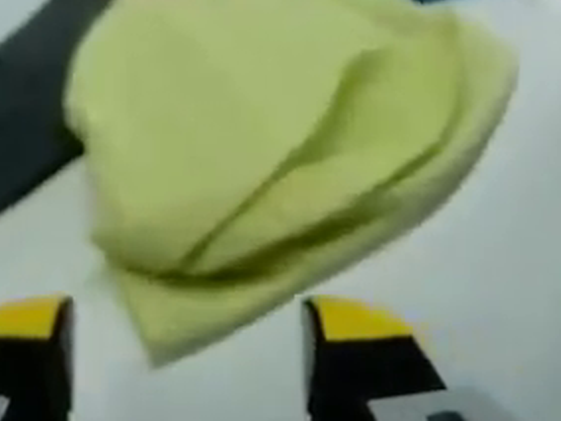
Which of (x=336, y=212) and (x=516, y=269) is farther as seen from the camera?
(x=516, y=269)

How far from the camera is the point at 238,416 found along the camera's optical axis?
0.493 feet

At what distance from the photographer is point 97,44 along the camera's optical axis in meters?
0.25

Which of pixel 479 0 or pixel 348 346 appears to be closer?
pixel 348 346

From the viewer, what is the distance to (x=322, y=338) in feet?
0.33

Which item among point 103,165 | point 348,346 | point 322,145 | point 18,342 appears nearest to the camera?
point 18,342

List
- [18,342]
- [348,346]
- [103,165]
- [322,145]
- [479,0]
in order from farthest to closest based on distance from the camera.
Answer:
[479,0] → [322,145] → [103,165] → [348,346] → [18,342]

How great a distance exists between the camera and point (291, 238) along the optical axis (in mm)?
177

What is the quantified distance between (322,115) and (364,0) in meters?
0.19

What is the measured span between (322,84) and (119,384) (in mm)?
191

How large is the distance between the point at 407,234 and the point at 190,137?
12.3 cm

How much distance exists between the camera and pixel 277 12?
30.8 centimetres

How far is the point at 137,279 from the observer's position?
16.6 cm

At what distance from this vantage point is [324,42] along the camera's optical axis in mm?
285

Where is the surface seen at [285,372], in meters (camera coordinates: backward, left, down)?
(-0.163, -0.005, 0.066)

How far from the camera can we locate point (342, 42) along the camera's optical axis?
29.0 centimetres

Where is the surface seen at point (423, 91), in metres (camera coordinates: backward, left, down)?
(-0.267, -0.100, -0.075)

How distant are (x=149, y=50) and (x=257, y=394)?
219mm

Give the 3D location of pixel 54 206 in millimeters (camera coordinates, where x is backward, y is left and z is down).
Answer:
(-185, 109, 1)

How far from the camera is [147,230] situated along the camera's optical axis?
15.9 centimetres

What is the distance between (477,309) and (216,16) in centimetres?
26.7

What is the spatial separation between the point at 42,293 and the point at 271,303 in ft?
0.32

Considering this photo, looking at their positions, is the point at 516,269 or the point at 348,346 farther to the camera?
the point at 516,269
